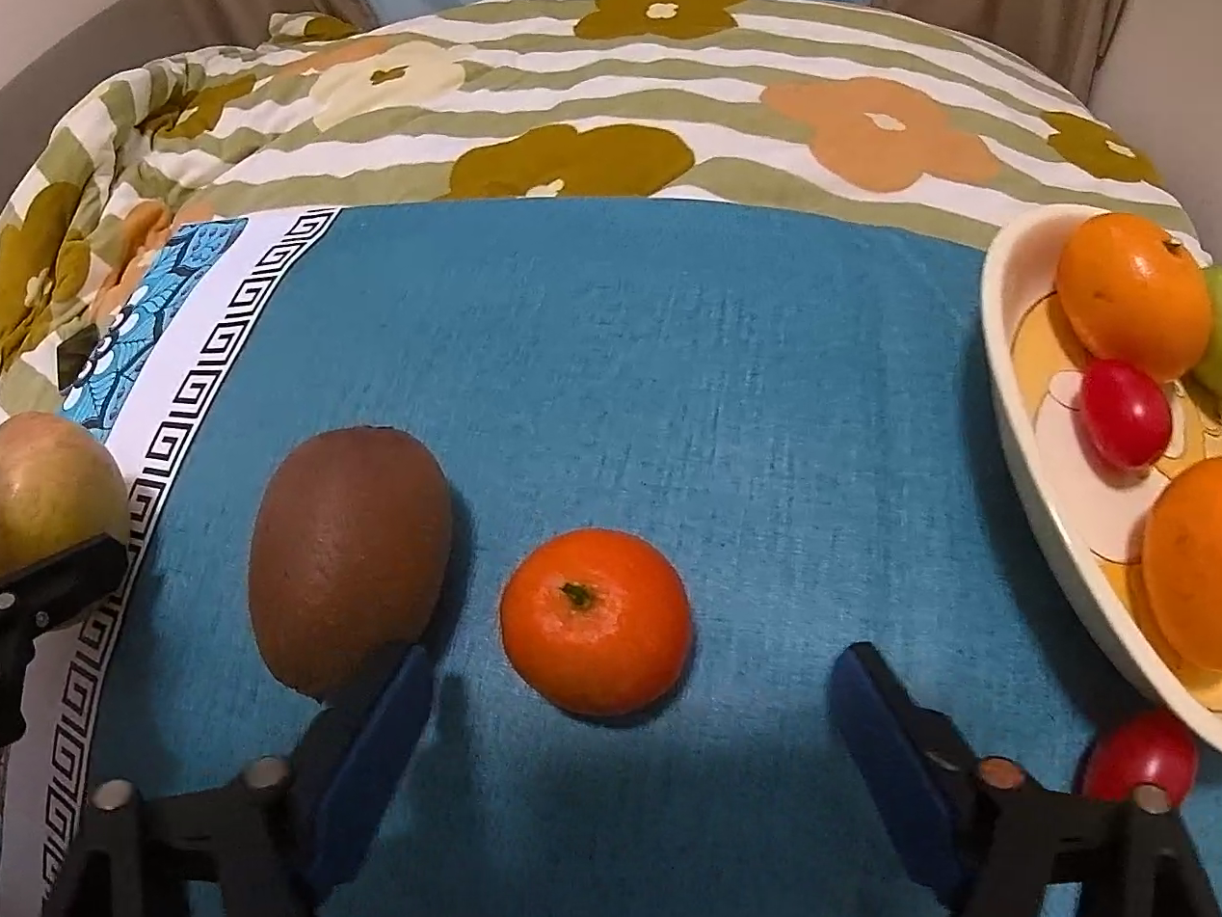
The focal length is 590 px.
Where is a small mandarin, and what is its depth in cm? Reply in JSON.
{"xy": [595, 620], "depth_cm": 10.6}
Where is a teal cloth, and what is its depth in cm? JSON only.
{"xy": [676, 375], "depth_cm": 16.7}
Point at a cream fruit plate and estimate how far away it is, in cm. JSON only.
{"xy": [1040, 530], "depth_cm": 11.4}
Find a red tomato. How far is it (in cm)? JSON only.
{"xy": [1122, 416], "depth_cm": 12.0}
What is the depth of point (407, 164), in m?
0.576
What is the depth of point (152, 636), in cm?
13.7
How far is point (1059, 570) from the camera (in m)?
0.110
